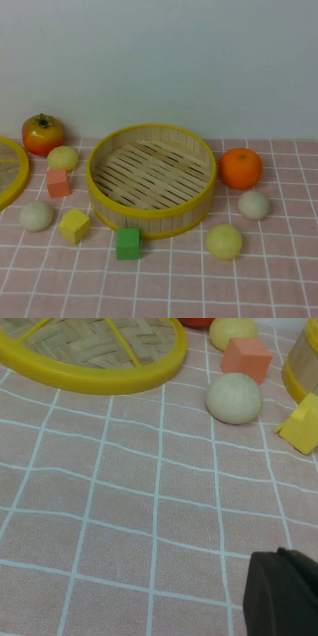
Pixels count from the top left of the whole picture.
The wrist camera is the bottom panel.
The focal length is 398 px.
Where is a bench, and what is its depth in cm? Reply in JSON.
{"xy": [56, 517], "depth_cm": 26.0}
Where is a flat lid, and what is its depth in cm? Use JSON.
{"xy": [83, 379], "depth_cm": 35.4}
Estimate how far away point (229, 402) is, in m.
0.36
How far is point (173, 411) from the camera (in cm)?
36.9
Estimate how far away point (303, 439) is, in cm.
35.6
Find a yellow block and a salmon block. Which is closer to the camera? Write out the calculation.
Yellow block: at (309, 423), depth ≈ 34.8 cm
Salmon block: at (245, 359), depth ≈ 40.5 cm
Depths: 34.8 < 40.5
Closer: yellow block
